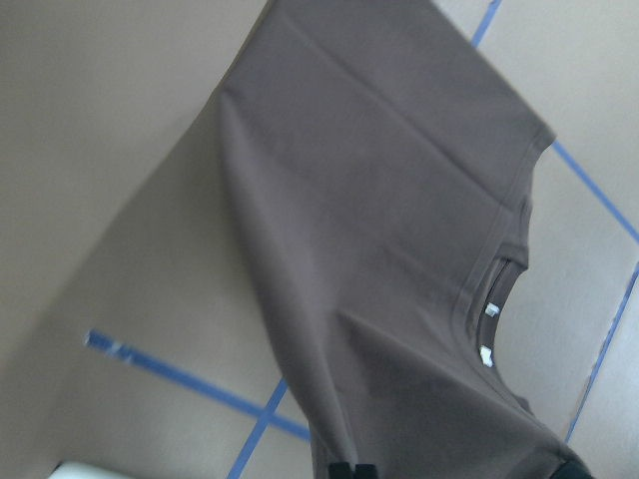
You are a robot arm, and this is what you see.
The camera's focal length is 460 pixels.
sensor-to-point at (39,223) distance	0.31 m
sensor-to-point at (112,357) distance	0.34 m
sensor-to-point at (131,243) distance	0.34 m
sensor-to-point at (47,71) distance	0.31 m
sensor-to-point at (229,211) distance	0.37 m
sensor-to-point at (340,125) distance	0.41 m
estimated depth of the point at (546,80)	0.52 m
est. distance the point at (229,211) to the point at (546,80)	0.39 m
